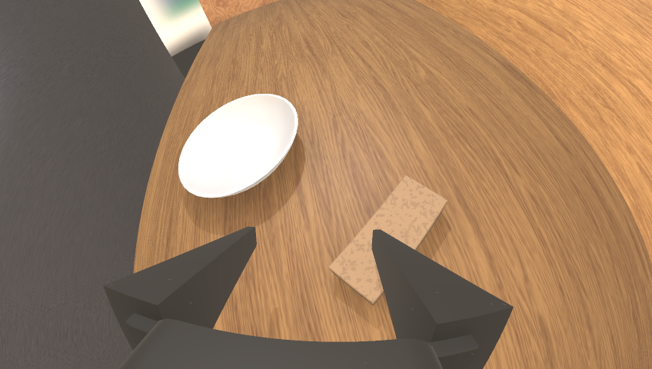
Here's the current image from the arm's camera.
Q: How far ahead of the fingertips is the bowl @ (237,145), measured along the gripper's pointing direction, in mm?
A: 134 mm
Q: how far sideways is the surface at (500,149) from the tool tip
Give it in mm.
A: Right by 190 mm
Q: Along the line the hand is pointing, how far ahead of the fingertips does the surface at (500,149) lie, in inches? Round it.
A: 3 in
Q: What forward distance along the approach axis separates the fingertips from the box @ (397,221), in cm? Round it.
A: 2 cm
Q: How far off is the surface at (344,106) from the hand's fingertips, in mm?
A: 185 mm
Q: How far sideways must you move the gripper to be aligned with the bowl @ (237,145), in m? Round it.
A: Left by 0.10 m
